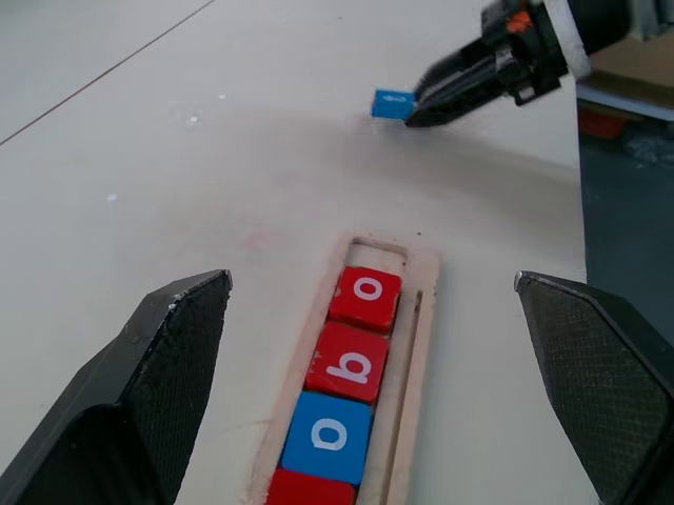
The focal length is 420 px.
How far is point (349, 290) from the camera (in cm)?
20.7
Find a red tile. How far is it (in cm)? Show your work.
Position in the image: (363, 304)
Opposite edges: (336, 291), (396, 306)
Size in pixels = sqrt((396 - 336)^2 + (306 - 291)^2) = 62 px
True size ≈ 3.0 cm
Depth = focal length * true size / size in pixels = 420 * 3.0 / 62 = 20.3 cm
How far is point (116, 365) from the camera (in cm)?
6.2
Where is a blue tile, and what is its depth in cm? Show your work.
Position in the image: (329, 437)
Opposite edges: (290, 428), (367, 446)
Size in pixels = sqrt((367 - 290)^2 + (446 - 428)^2) = 79 px
True size ≈ 3.1 cm
Depth = focal length * true size / size in pixels = 420 * 3.1 / 79 = 16.5 cm
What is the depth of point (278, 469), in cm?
15.4
